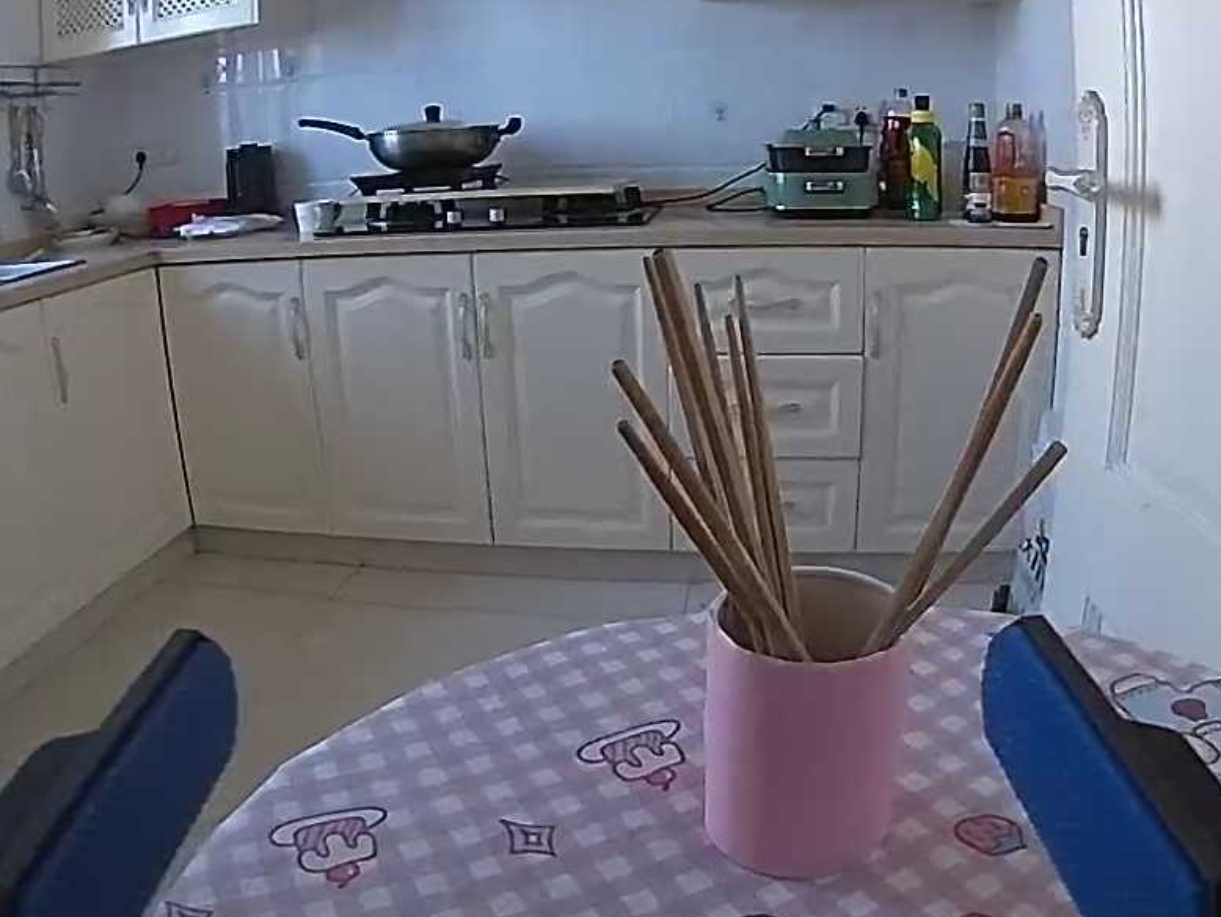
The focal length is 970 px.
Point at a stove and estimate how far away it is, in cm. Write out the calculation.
Position in the image: (581, 204)
Edges: (344, 213), (645, 202)
Apparent size = sqrt((645 - 344)^2 + (213 - 202)^2) = 301 px
Actual size: about 71.1 cm
Depth = focal length * actual size / apparent size = 970 * 71.1 / 301 = 229.1 cm
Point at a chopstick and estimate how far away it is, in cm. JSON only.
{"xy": [903, 616], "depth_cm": 34.3}
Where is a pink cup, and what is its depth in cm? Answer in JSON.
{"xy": [799, 737], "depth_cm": 33.7}
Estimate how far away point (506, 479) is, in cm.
214.3
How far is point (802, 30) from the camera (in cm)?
231.0
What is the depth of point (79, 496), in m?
1.848
